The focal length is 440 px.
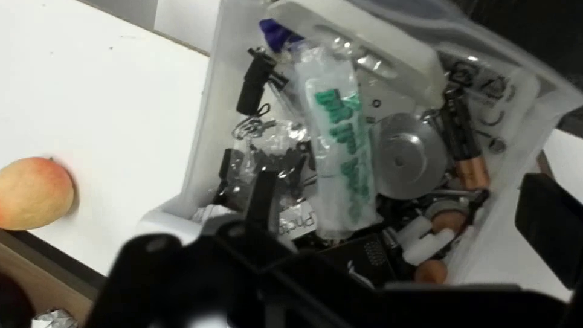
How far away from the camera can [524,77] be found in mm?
192

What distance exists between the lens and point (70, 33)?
436mm

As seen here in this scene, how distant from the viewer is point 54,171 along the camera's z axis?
18.70 inches

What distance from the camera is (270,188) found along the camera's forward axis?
141 millimetres

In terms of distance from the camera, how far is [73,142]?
0.48 meters

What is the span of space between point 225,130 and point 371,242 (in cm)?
10.1

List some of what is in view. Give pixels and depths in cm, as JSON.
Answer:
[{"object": "peach-like fruit", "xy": [29, 194], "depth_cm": 45.0}]

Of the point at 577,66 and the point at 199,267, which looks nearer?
the point at 199,267

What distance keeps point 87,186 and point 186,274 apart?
42.9 centimetres

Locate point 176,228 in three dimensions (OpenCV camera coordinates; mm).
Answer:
(-58, 33, 230)

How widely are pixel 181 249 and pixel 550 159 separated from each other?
23.36 inches

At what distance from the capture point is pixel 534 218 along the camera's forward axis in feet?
0.48

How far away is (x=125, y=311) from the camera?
0.09 metres

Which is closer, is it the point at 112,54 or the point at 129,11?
the point at 112,54

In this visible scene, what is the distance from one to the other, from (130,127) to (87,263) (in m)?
0.19

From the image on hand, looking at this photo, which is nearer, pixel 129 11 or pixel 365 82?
pixel 365 82

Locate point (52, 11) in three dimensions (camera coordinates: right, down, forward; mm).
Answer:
(-228, -147, 437)

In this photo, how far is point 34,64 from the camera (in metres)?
0.47
